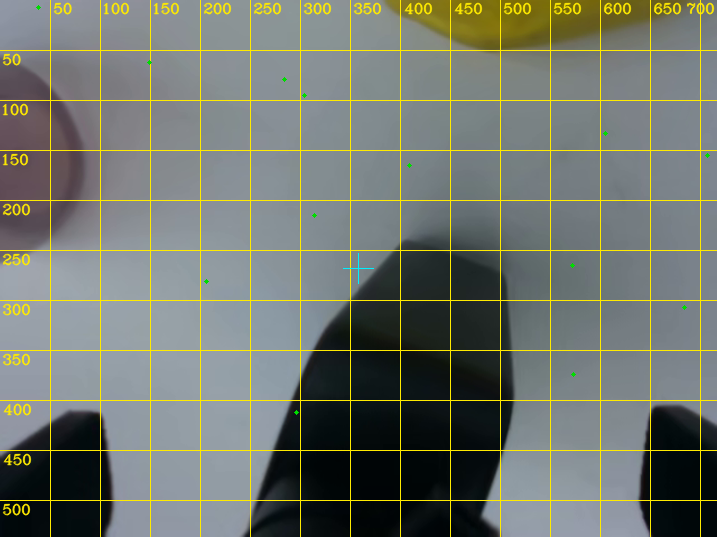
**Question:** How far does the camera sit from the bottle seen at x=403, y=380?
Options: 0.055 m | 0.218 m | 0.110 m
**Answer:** 0.110 m

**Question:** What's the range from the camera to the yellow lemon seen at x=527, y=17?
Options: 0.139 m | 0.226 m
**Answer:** 0.139 m

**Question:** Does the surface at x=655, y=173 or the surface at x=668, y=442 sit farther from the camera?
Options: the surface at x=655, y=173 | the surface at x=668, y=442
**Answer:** the surface at x=655, y=173

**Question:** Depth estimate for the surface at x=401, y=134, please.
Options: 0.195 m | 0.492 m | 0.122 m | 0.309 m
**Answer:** 0.195 m

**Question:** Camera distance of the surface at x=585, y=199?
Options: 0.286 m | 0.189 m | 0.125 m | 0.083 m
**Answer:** 0.189 m

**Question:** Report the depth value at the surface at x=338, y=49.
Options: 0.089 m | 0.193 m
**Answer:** 0.193 m

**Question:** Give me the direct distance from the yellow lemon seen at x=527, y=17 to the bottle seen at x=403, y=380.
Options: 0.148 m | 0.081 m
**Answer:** 0.081 m

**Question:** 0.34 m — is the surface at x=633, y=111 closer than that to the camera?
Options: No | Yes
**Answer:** Yes

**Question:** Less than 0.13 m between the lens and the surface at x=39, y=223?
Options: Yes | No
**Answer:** No

